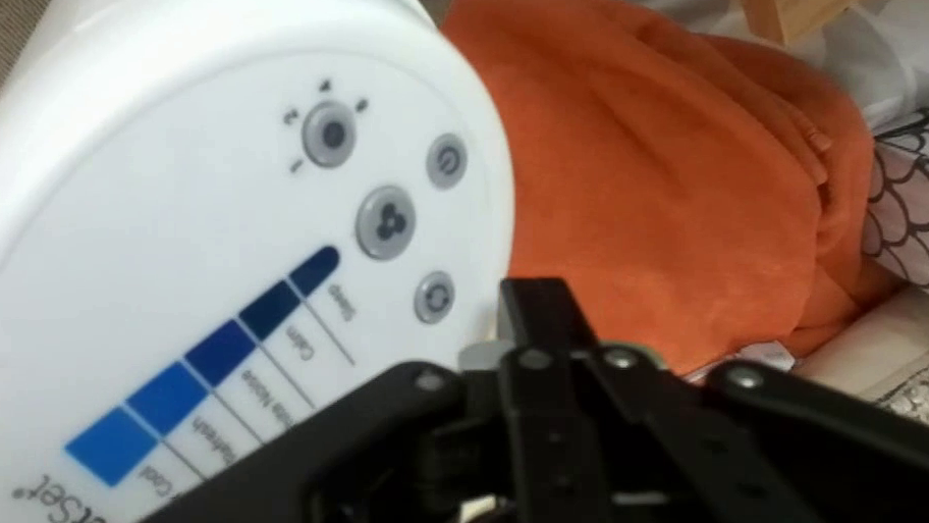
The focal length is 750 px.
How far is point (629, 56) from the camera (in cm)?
53.7
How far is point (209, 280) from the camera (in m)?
0.138
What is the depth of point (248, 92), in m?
0.134
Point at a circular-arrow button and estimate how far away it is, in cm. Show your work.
Pixel: (434, 299)
Opposite edges: (428, 323), (440, 272)
Apparent size = √((440 − 428)² + (323 − 272)²) = 52 px
Actual size ≈ 1.2 cm
Depth = focal length × actual size ÷ apparent size = 750 × 1.2 ÷ 52 = 17.3 cm
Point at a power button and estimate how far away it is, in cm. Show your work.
Pixel: (447, 160)
Opposite edges: (447, 134), (447, 189)
Apparent size = 189 − 134 = 55 px
Actual size ≈ 1.2 cm
Depth = focal length × actual size ÷ apparent size = 750 × 1.2 ÷ 55 = 16.4 cm
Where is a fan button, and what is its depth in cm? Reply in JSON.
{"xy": [386, 224], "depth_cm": 15.9}
